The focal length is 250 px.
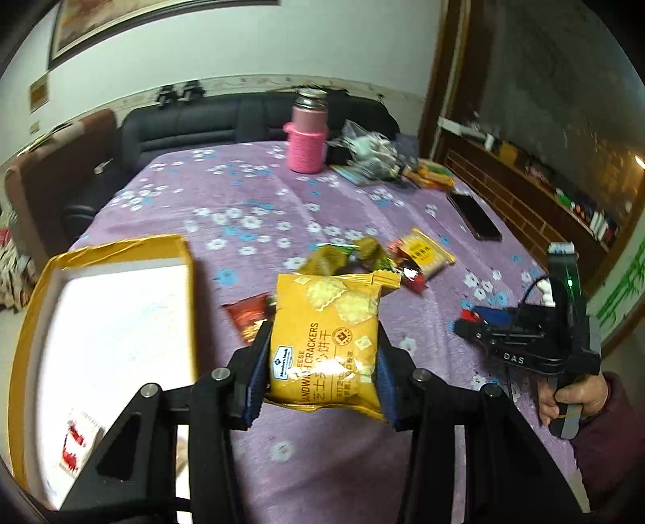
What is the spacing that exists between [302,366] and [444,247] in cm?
34.6

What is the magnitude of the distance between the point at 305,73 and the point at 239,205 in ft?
4.905

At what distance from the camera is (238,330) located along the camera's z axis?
203mm

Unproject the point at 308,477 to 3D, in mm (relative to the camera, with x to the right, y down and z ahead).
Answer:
(-8, 157, 134)

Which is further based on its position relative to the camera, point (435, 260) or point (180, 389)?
point (435, 260)

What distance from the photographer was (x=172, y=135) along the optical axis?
111.0 cm

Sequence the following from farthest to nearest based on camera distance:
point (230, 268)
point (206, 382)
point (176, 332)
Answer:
point (230, 268)
point (176, 332)
point (206, 382)

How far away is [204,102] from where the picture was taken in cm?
111.9

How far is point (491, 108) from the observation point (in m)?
1.028

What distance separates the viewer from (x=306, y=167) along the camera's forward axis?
0.503 metres

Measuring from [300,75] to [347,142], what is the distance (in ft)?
3.971

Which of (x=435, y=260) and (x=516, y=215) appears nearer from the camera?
(x=435, y=260)

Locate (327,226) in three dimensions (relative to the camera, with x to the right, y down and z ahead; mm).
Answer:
(11, -60, 371)

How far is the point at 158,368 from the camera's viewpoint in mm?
177

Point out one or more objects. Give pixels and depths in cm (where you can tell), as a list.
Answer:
- red wrapper [247, 318]: 20.8 cm
- yellow-rimmed box [117, 246]: 23.1 cm
- olive-green packets [340, 257]: 27.8 cm
- purple floral tablecloth [250, 201]
- yellow cheese sandwich cracker bag [328, 339]: 9.8 cm

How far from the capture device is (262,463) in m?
0.139

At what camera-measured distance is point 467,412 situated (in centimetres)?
6.1

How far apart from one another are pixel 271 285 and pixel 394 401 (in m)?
0.223
